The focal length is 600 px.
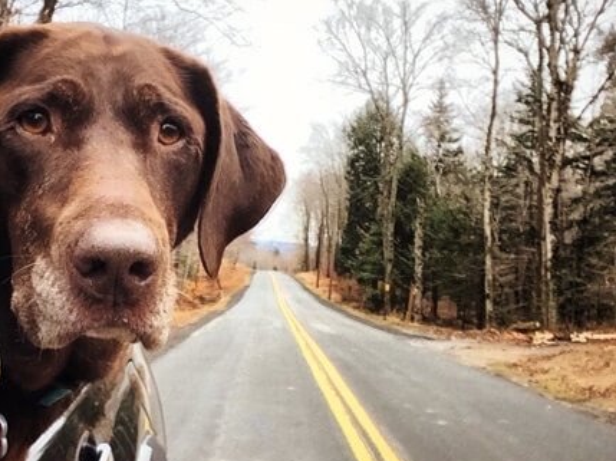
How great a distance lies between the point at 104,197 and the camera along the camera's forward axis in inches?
57.6

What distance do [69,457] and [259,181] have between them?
123cm

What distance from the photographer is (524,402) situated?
9.10m

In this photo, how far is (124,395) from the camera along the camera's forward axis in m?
2.21

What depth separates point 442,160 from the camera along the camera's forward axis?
132 feet

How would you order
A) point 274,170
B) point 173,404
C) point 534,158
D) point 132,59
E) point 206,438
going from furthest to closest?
point 534,158 → point 173,404 → point 206,438 → point 274,170 → point 132,59

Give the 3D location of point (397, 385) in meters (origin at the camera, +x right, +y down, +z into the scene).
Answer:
(1.35, 2.42, 9.63)

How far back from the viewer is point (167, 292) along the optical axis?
5.19ft

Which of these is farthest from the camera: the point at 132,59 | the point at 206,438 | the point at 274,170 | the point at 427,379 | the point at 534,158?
the point at 534,158

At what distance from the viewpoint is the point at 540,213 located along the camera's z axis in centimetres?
2102

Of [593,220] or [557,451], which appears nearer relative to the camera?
[557,451]

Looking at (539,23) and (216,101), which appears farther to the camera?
(539,23)

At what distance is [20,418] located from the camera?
4.47 ft

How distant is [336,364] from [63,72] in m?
10.3

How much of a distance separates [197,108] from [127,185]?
75 cm

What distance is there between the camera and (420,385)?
32.1 feet

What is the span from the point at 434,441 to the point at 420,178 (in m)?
32.1

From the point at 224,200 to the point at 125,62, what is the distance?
0.59 meters

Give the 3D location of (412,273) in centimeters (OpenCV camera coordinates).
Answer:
(606, 256, 3680)

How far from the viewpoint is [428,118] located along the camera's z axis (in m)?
34.6

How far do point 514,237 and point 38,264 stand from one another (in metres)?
39.1

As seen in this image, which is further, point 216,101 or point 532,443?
point 532,443

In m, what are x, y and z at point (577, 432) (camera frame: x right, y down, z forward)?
(3.05, 2.33, 7.37)
